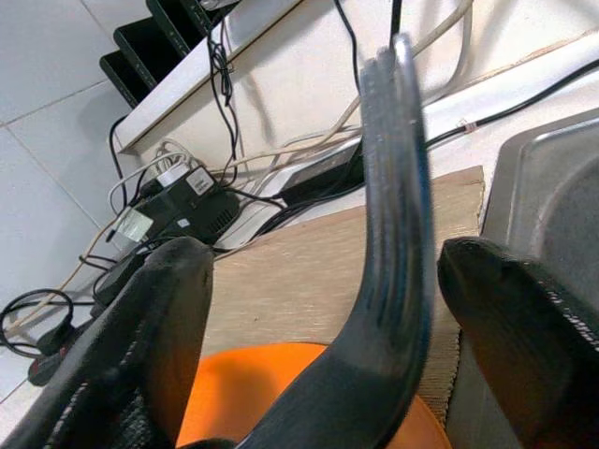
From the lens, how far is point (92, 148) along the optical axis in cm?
71.5

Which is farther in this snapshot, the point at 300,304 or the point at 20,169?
the point at 20,169

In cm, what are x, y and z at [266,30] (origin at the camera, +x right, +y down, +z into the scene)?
(-4.0, -22.6, 44.7)

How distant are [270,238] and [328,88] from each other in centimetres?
19.4

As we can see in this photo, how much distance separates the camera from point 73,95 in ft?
2.316

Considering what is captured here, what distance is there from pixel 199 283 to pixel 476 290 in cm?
6.4

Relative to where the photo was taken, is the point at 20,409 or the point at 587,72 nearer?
the point at 587,72

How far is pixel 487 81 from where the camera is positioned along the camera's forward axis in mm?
374

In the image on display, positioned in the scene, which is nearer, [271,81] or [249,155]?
[271,81]

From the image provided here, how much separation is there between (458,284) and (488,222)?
0.600 feet

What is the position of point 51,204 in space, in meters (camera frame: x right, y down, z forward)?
(-0.440, -0.025, 0.656)

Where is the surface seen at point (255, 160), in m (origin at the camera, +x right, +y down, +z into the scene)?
(-0.069, -0.090, 0.578)

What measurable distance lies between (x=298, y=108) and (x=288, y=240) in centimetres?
18.2

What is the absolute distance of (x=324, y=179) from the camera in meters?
0.461

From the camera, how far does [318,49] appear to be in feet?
1.395

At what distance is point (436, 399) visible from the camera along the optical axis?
6.49 inches

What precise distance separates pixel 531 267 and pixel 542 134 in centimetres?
27.9

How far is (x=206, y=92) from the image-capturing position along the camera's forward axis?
21.86 inches

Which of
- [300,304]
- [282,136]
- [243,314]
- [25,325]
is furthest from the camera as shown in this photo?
[25,325]

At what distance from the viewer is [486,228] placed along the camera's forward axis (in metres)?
0.247

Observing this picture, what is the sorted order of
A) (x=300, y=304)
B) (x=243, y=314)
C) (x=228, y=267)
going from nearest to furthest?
(x=300, y=304) → (x=243, y=314) → (x=228, y=267)

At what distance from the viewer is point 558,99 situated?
329 mm

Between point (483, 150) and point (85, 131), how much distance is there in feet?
2.283
